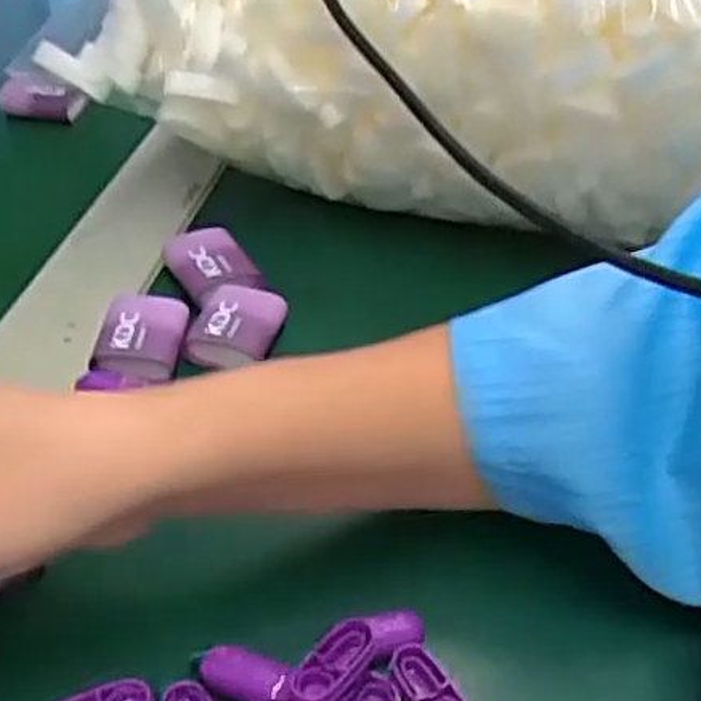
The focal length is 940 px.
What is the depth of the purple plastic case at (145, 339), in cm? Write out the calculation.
Edges: (152, 293), (128, 384)
True size ≈ 4.0 cm
Apparent size = √((152 - 128)² + (384 - 293)²) = 94 px
Depth = focal length × true size / apparent size = 940 × 4.0 / 94 = 40.0 cm
